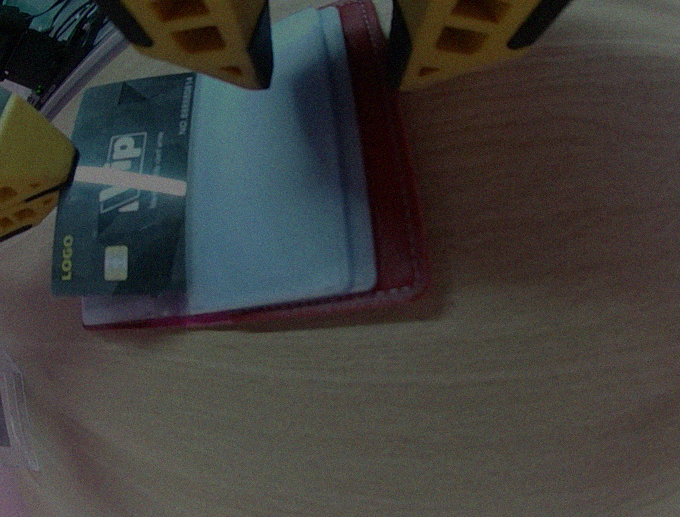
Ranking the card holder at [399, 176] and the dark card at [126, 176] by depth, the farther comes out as the dark card.
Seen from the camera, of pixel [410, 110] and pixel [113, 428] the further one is pixel [113, 428].
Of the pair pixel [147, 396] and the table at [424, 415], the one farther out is pixel [147, 396].
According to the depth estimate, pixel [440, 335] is 0.081 metres from the camera.
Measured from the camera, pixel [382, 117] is 0.087 metres away.
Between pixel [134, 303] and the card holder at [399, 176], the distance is 0.097 metres.
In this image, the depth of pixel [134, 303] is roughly 0.110 metres.
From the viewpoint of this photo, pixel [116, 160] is 0.106 metres away.
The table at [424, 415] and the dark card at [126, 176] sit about 0.118 metres from each other.
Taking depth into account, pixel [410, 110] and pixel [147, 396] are 0.139 metres apart.
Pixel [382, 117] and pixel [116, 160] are 0.092 metres apart.
